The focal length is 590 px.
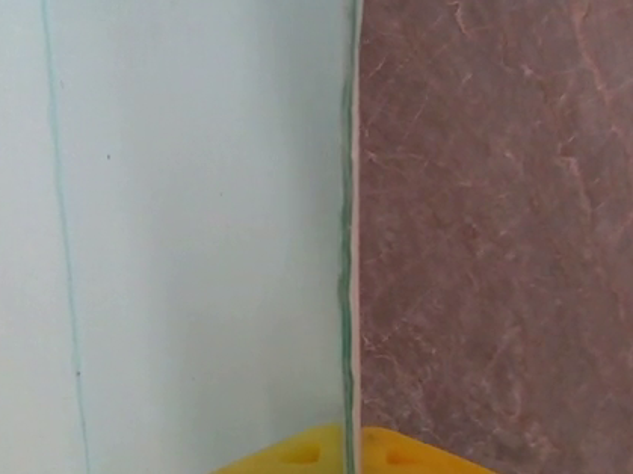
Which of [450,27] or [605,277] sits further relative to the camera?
[605,277]

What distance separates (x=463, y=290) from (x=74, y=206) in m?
0.159

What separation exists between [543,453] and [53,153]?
263 mm

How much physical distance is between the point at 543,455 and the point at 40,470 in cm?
23.3

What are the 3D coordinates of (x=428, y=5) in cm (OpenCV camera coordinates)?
(4.3, -9.0, 22.6)

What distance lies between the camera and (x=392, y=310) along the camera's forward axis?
0.236 meters

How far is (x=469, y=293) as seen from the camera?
10.02 inches

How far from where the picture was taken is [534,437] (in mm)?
289

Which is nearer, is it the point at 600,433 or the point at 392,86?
the point at 392,86

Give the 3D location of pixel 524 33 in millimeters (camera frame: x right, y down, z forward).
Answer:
(91, -89, 252)

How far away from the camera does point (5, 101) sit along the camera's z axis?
16.1 centimetres

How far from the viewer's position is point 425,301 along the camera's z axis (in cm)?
24.3

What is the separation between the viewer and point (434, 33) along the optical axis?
22.9 centimetres

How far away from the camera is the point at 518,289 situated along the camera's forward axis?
10.63 inches

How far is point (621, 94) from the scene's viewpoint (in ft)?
0.951

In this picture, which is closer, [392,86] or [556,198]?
[392,86]

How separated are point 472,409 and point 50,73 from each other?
21.4cm

